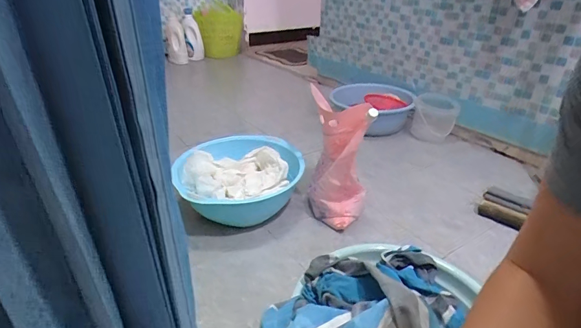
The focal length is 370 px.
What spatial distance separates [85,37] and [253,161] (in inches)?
34.03

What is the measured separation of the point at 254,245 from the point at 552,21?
1.074 metres

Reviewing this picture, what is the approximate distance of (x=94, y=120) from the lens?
26.4 centimetres

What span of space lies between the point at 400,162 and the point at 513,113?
391 mm

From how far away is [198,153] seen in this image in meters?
1.044

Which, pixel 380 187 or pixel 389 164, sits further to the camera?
pixel 389 164

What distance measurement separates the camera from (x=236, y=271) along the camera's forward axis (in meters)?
0.826

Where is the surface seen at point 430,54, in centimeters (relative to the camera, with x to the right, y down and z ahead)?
(52.9, -41.4, 140.2)

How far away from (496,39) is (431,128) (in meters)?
0.358

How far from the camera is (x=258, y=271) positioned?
0.827m

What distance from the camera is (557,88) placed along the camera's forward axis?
115.0cm

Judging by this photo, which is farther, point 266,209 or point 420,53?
point 420,53

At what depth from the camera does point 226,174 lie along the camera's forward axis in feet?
3.433

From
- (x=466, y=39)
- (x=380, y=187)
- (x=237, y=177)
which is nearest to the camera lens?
(x=237, y=177)

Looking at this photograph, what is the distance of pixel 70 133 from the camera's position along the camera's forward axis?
0.275 metres

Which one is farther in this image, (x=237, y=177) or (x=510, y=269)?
(x=237, y=177)

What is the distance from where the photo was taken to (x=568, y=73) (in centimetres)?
112.6

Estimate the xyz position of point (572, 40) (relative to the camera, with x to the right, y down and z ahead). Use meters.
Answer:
(0.810, -0.353, 1.065)

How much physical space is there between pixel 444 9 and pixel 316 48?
0.705 metres

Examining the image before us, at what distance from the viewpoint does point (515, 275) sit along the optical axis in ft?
1.112

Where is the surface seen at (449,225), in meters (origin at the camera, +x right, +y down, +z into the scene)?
(0.430, 0.165, 1.003)

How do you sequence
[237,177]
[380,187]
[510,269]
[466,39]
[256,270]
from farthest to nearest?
[466,39] → [380,187] → [237,177] → [256,270] → [510,269]

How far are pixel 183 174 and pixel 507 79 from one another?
1.063 meters
